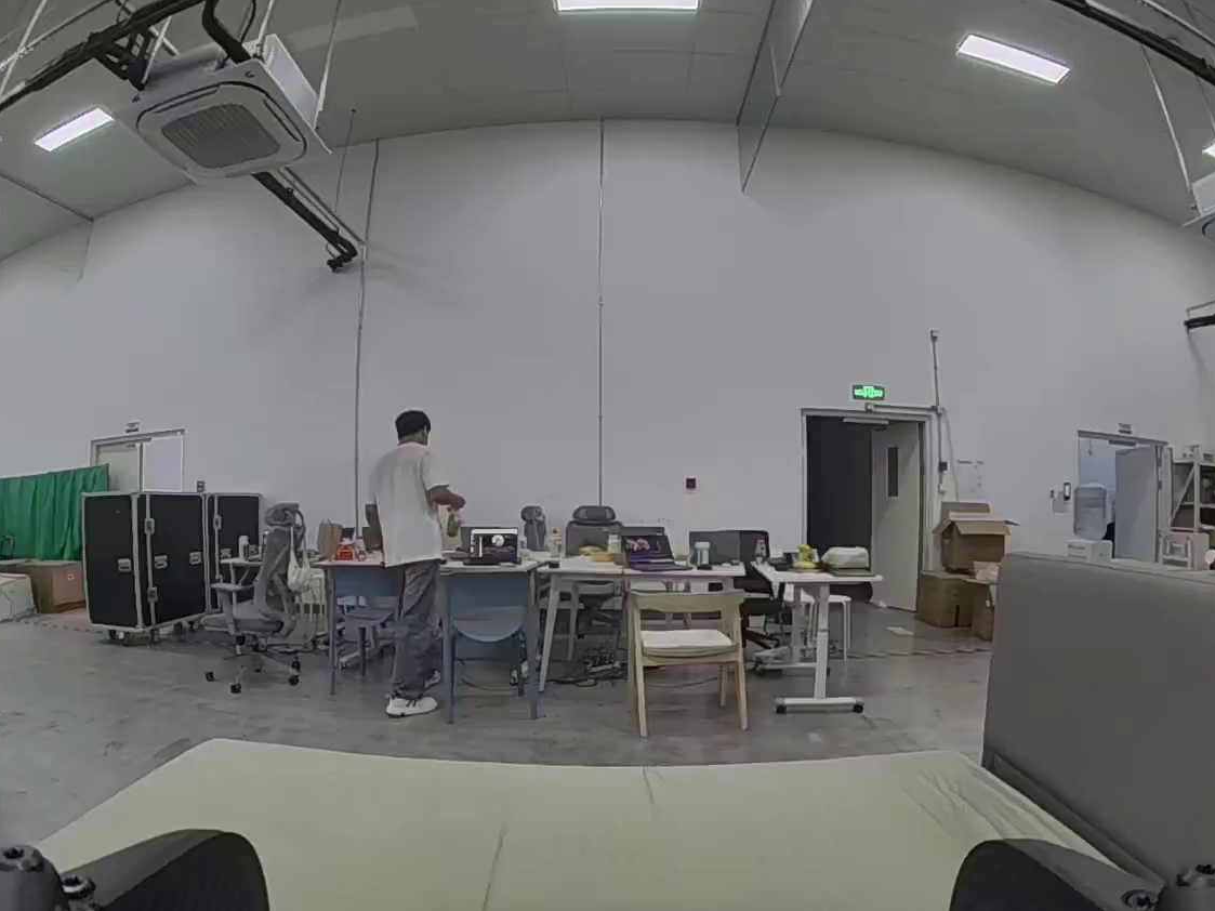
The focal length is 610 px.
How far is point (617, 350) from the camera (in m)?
5.926
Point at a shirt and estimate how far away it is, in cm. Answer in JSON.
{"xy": [408, 472], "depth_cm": 325.5}
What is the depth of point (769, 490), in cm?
601.0
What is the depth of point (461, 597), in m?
3.059
